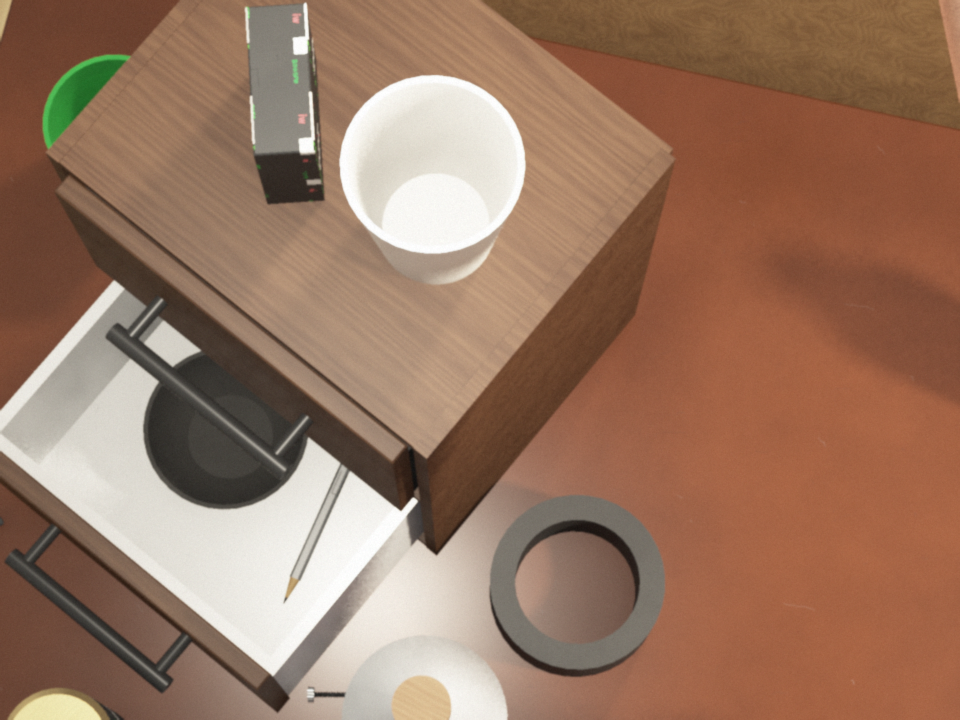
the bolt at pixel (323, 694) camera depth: 5.2ft.
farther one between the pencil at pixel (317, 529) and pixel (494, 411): The pencil at pixel (317, 529).
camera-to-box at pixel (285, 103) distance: 4.1ft.
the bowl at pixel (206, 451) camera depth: 5.3ft.
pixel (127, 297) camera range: 5.1ft.
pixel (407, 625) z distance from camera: 5.3ft.
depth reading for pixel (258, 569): 5.3ft.
